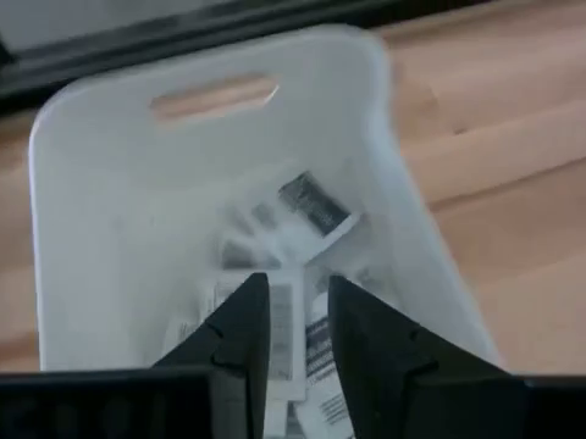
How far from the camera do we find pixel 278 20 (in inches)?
9.90

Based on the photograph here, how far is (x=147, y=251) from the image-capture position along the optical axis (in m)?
0.196

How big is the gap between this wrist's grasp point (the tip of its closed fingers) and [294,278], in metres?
0.076

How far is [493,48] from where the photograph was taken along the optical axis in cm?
26.9

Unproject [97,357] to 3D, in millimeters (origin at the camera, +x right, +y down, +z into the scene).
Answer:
(-70, 49, 135)

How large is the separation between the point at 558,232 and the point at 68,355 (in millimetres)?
233

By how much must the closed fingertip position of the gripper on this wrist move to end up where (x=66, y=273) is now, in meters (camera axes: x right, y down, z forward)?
(-0.080, -0.001, 0.020)

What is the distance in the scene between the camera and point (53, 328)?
112mm

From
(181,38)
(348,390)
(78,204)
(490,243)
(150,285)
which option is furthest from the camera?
(181,38)

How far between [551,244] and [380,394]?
0.185 metres

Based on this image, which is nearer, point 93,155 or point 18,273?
point 93,155

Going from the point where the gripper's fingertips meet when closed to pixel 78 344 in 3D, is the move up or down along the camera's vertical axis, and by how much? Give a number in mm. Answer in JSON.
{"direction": "down", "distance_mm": 21}

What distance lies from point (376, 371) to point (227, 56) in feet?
0.427

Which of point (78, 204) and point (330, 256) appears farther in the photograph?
point (330, 256)

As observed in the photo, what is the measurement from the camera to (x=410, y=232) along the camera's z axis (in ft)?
0.546

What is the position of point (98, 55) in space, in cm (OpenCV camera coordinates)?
(-12.3, -10.4, 24.1)

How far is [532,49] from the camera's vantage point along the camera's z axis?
270 mm

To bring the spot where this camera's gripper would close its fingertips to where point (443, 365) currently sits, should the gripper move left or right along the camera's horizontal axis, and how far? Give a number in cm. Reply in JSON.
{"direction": "right", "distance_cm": 2.0}

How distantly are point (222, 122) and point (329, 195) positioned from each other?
2.65 inches

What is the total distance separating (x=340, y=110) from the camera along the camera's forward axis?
18.3 centimetres

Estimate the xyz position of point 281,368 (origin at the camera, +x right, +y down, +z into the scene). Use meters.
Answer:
(-0.005, 0.065, 0.172)

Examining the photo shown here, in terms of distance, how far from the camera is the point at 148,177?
0.194 meters

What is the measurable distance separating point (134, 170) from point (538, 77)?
252 millimetres

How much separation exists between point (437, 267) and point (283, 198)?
0.087 meters

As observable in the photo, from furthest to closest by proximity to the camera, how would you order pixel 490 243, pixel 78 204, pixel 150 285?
pixel 490 243 > pixel 150 285 > pixel 78 204

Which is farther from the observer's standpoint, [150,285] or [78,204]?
[150,285]

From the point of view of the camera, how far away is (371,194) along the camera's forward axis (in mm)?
195
